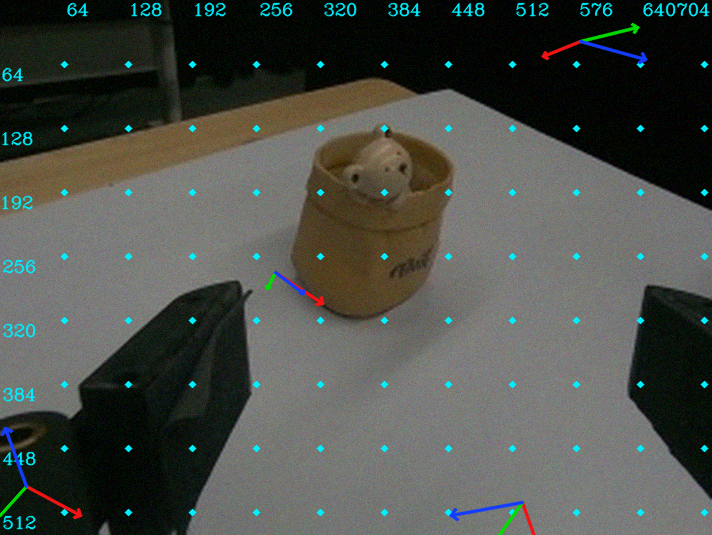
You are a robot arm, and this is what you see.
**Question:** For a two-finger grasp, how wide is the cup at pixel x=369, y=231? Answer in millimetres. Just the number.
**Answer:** 76

